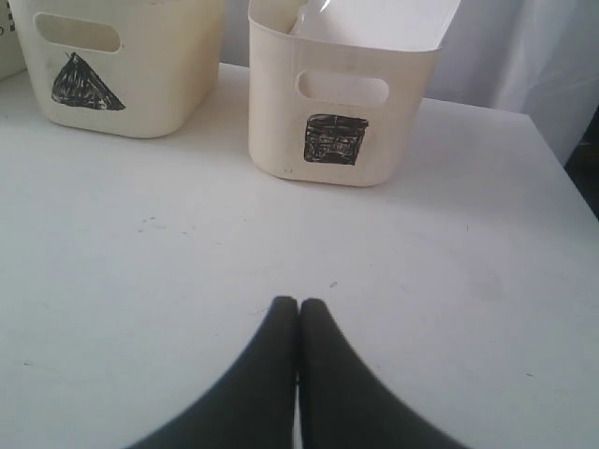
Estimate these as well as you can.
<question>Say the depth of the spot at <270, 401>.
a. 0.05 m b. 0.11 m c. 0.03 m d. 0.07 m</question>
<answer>d.</answer>
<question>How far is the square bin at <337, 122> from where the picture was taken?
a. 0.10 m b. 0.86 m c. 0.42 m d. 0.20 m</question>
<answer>c.</answer>
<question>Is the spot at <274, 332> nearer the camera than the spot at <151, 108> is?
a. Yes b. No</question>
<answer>a.</answer>
